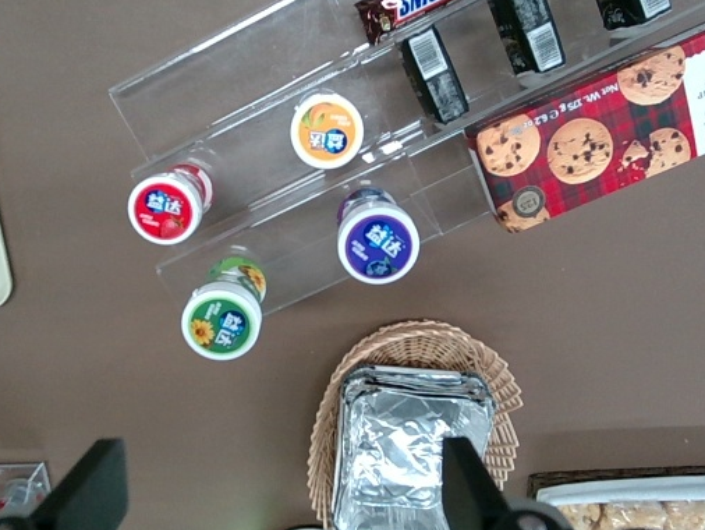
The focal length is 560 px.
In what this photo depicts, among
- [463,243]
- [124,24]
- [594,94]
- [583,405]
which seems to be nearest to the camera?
[594,94]

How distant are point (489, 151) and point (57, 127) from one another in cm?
42.4

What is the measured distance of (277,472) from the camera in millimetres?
676

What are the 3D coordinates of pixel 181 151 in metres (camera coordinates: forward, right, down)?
(0.537, -0.169, -0.112)

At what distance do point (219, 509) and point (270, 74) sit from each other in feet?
1.702

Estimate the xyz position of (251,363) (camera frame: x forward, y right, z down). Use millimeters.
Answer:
(634, -116, 113)

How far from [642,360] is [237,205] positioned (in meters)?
0.494

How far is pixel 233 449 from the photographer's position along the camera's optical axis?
0.664m

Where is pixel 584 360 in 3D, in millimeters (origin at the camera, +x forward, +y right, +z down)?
(659, 267, 110)

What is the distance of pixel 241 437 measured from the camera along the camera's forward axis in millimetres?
660

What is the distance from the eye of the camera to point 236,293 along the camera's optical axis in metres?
0.391

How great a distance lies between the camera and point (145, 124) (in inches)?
21.48

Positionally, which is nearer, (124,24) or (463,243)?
(124,24)

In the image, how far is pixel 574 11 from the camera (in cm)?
52.0

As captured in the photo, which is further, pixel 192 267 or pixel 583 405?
pixel 583 405

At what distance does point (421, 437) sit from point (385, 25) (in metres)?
0.399

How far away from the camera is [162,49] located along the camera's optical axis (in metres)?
0.528

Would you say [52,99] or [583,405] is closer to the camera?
[52,99]

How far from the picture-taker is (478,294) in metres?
0.627

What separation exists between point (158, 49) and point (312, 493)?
20.20 inches

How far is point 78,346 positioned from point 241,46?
0.377 m

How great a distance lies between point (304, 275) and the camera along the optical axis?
563 millimetres

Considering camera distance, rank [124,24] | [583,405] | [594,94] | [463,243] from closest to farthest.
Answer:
[594,94] < [124,24] < [463,243] < [583,405]
